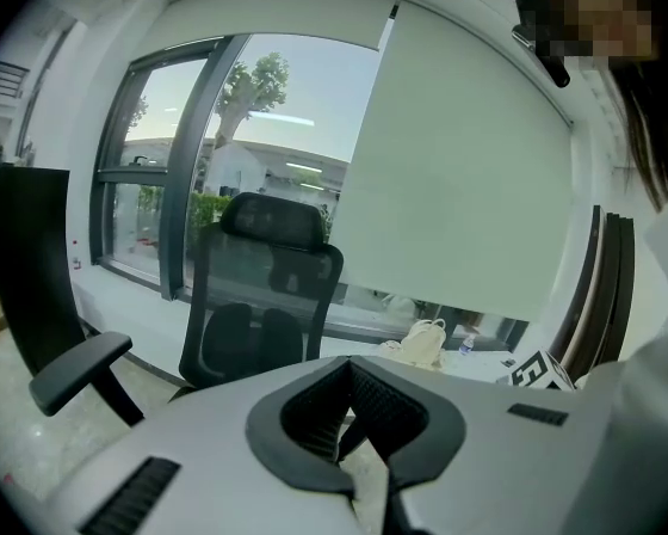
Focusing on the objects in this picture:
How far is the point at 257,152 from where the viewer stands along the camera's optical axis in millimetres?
795

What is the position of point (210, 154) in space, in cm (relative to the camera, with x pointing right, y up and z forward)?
(-68.2, 61.3, 79.5)

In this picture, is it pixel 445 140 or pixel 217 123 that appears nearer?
pixel 445 140

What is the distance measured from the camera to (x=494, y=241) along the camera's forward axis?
0.763m

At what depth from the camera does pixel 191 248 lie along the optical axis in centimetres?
93.1

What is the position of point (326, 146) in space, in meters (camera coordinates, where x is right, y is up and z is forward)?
(-0.043, 0.573, 0.761)

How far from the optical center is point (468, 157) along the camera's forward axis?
67.1 cm

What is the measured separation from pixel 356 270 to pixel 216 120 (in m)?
1.114

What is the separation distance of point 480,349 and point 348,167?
1.543 meters

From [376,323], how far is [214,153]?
1418 mm

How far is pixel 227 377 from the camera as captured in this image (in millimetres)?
485

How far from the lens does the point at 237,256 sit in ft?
1.923

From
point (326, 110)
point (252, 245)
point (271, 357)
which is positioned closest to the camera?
point (271, 357)

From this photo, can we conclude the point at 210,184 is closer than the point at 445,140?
No

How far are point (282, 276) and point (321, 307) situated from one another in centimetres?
17.3

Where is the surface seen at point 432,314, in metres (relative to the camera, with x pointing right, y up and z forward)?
(0.666, -0.323, 1.102)

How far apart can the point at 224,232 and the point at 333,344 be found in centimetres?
73.2

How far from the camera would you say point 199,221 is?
89.4cm

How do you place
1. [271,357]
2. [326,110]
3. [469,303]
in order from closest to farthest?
[271,357] → [326,110] → [469,303]

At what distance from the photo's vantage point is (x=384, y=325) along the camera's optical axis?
1.152m

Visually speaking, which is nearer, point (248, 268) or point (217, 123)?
point (248, 268)

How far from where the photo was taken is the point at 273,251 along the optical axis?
622mm

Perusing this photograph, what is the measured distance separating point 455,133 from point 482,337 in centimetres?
150.4
